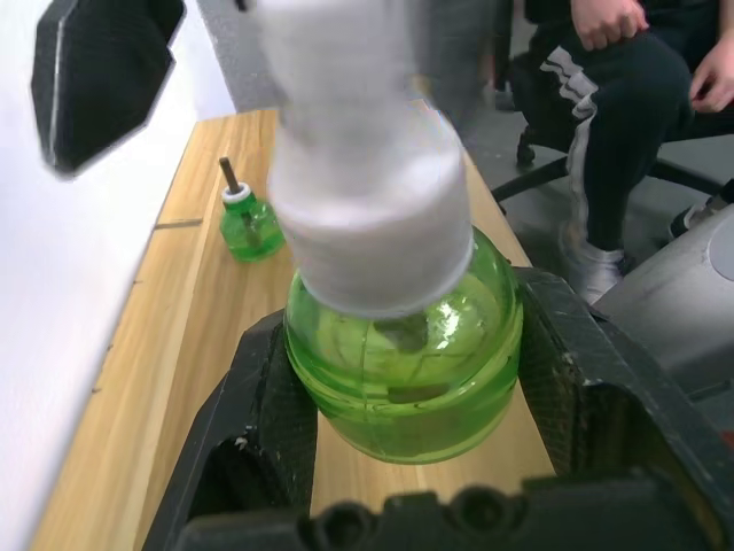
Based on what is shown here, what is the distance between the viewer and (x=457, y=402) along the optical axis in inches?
2.86

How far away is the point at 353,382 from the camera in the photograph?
71 mm

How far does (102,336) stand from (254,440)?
342 millimetres

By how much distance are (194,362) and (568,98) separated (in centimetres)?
83.5

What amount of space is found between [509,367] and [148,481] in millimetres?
239

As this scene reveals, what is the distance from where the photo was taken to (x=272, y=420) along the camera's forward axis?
0.068 metres

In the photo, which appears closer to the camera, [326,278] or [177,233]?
[326,278]

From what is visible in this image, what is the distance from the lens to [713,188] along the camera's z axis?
37.16 inches

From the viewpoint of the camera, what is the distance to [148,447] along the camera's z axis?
0.839ft

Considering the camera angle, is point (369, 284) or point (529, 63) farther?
point (529, 63)

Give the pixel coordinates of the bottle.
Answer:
(401, 361)

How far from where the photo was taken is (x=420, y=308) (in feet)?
0.216

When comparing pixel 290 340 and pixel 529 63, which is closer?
pixel 290 340

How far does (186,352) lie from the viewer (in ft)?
0.995

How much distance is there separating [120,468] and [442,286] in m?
0.258

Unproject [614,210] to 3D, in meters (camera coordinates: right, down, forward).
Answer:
(0.479, -0.124, 0.867)

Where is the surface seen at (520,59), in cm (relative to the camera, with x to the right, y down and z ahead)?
(30.1, -42.5, 88.2)

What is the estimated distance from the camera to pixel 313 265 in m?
0.064
